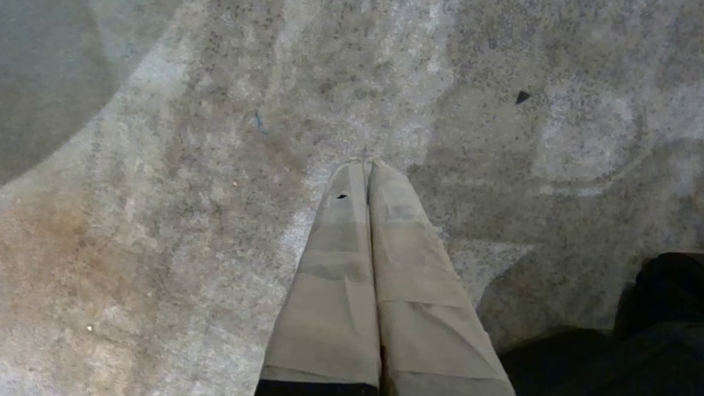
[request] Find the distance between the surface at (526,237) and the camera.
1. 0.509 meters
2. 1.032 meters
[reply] 1
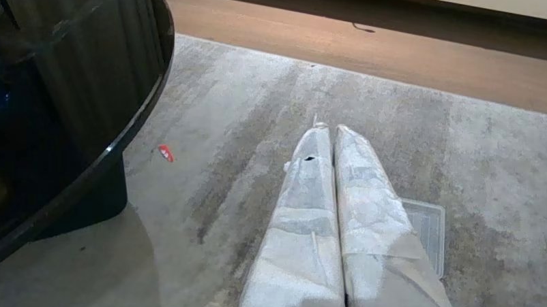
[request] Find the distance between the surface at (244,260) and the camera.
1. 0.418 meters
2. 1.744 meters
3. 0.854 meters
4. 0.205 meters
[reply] 3
